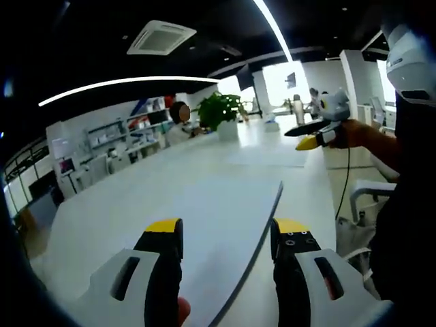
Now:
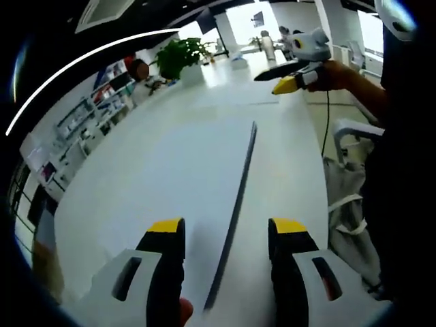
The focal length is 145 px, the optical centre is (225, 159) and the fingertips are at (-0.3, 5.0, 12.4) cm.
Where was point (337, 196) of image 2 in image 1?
[346, 251]
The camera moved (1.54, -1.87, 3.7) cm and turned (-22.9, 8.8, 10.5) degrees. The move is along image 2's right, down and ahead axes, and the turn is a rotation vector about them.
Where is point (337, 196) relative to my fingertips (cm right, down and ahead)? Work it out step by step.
Match in image 1: (346, 251)
Lens distortion: too large to triangulate
Estimated depth ≈ 22.1 cm
Right of the camera ≈ 22.9 cm
Down from the camera ≈ 7.6 cm
Offset = (right, down, depth) - fingertips = (22.9, 7.6, 22.1) - (-0.3, 5.0, 12.4) = (23.2, 2.6, 9.7) cm
If I closed now, would that point be between the fingertips? no
